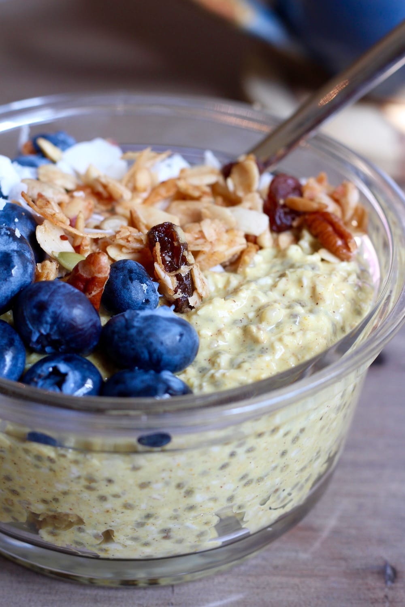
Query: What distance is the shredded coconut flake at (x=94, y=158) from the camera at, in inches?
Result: Its depth is about 8.5 inches.
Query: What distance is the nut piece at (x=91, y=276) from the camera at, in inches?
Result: Its depth is about 6.5 inches.
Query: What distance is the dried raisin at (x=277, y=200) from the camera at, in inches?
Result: Its depth is about 7.9 inches.
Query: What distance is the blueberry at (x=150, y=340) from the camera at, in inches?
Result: Its depth is about 6.1 inches.
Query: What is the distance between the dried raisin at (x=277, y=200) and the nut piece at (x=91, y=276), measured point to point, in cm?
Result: They're about 5.2 centimeters apart.
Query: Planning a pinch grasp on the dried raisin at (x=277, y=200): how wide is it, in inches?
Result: The dried raisin at (x=277, y=200): about 0.3 inches.
